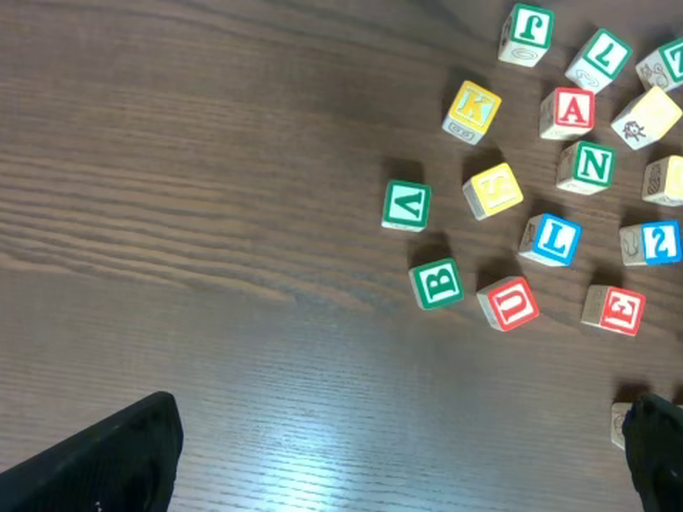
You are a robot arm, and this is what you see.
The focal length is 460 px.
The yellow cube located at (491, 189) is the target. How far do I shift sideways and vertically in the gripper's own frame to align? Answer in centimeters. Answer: The alignment correction needed for the yellow cube located at (491, 189) in the gripper frame is 6.5 cm right and 2.9 cm down.
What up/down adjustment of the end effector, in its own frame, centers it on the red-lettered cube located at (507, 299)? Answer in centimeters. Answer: The up/down move of the end effector in its own frame that lines it up with the red-lettered cube located at (507, 299) is 9.7 cm down.
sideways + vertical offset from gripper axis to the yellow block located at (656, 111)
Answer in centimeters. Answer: Move the gripper 19.1 cm right and 1.9 cm up.
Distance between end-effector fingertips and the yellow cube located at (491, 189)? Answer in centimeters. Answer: Approximately 25.4 cm.
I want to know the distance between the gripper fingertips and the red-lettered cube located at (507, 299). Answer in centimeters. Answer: 24.2 cm.
